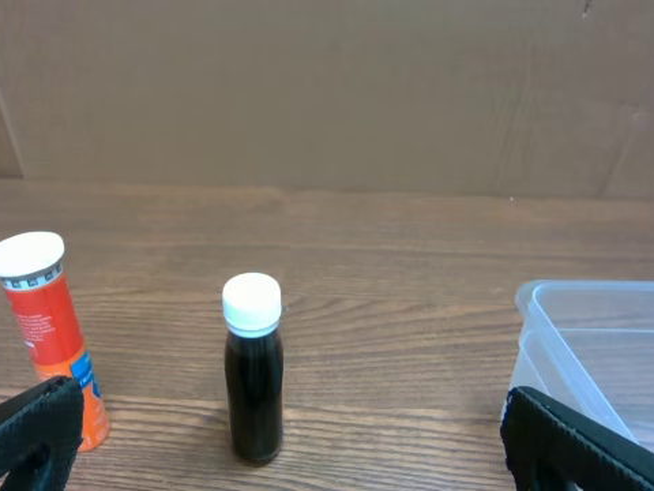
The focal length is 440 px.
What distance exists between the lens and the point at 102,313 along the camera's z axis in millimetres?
364

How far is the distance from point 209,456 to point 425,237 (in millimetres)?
339

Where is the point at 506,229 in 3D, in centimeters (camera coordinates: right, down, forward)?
(20.9, -1.8, 53.8)

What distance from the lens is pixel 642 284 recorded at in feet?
0.874

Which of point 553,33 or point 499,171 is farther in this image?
point 499,171

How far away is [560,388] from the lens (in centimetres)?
21.2

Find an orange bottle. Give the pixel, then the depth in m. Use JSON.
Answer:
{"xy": [48, 338], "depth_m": 0.209}

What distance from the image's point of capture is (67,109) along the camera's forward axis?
551 millimetres

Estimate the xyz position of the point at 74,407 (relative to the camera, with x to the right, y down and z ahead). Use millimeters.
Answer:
(-53, 34, 88)

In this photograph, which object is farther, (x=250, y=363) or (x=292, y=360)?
(x=292, y=360)

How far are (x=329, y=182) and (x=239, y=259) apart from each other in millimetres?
212

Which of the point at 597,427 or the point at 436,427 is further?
the point at 436,427

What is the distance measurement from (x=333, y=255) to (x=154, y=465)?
270mm

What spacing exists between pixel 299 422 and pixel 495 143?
1.481ft

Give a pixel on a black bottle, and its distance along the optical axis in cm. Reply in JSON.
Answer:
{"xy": [256, 367], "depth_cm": 21.8}

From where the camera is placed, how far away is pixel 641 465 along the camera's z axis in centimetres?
6.6

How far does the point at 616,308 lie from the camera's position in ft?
0.875

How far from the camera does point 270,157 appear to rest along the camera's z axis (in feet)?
1.937

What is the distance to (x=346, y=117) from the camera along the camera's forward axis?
1.850 ft
